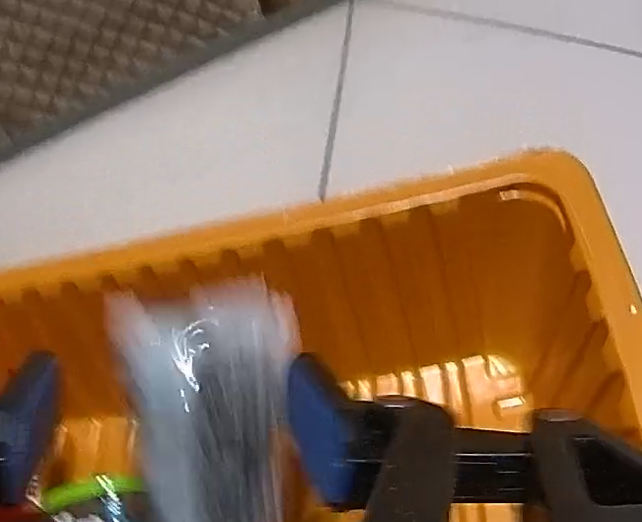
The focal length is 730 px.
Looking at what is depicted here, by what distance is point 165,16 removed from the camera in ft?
3.212

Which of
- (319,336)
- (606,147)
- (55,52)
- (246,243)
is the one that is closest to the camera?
(246,243)

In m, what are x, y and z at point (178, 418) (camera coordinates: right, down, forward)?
(-0.026, 0.030, 0.135)

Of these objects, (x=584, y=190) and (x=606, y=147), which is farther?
(x=606, y=147)

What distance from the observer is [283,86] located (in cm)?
40.1

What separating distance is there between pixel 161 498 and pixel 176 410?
1.7cm

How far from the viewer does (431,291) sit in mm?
244

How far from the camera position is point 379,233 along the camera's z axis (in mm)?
231

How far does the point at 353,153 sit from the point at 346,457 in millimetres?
267

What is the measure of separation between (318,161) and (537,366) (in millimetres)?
161

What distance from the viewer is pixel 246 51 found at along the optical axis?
436 millimetres

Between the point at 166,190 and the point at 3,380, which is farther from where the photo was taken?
the point at 166,190

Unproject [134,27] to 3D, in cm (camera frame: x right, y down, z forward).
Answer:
(-25.6, -32.8, 97.4)

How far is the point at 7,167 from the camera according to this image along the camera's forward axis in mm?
422

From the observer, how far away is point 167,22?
98.5 centimetres

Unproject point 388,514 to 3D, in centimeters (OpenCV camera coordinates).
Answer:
(0.8, 2.7, 7.5)

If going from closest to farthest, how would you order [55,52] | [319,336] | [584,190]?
[584,190] < [319,336] < [55,52]

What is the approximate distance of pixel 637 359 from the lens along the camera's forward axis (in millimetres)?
173

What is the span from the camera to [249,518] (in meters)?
0.134

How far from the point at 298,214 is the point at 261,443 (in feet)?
0.355

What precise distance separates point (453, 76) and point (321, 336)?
0.179m

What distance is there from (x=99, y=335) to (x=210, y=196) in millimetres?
120

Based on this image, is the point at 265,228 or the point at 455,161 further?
the point at 455,161
